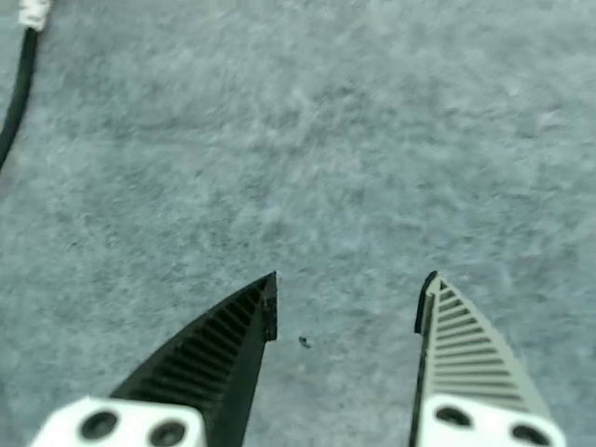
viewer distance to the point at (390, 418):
14.1 cm
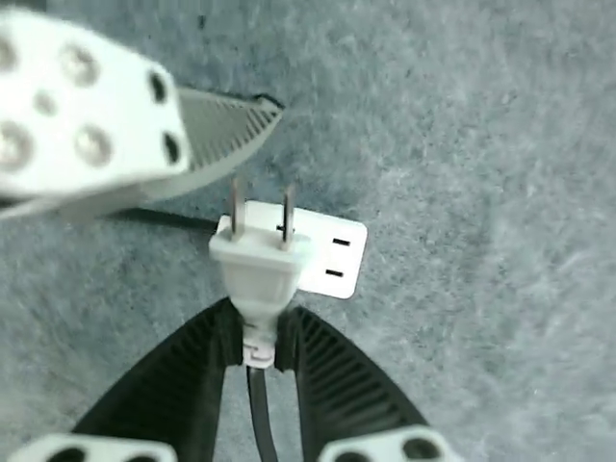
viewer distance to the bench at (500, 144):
19.8 cm
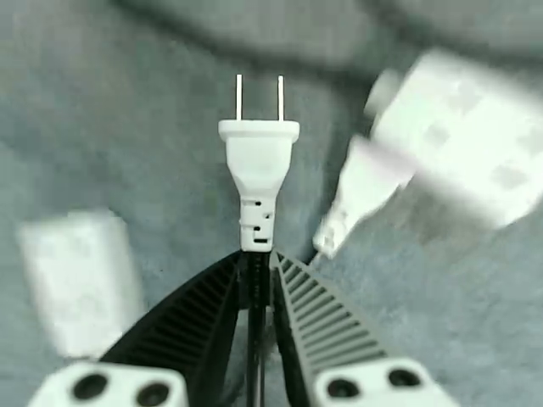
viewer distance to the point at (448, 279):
14.2 cm
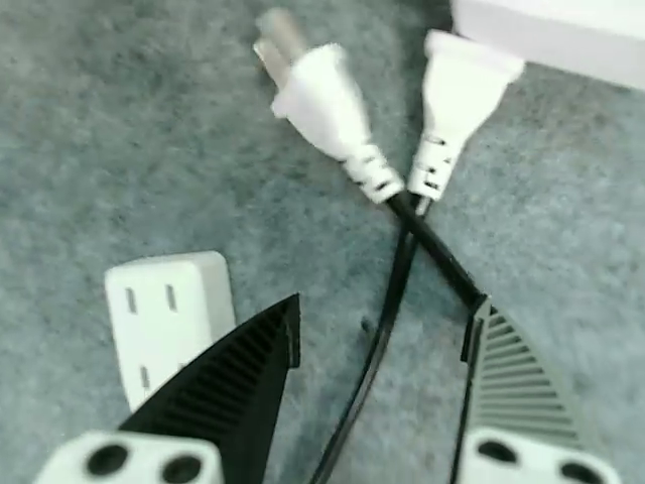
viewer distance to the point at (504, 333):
10.7 cm
